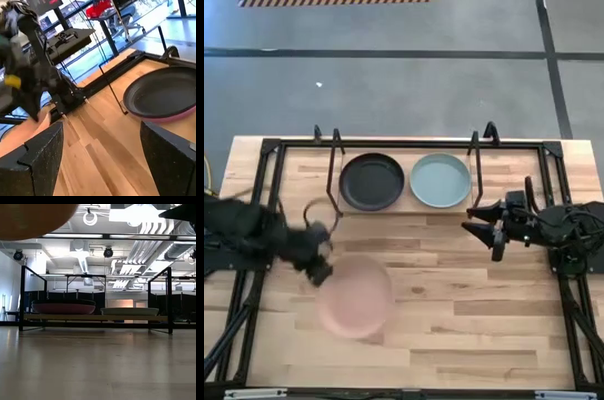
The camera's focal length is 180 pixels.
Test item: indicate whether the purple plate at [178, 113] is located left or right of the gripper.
Right.

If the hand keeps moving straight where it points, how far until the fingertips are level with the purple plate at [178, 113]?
23 centimetres.

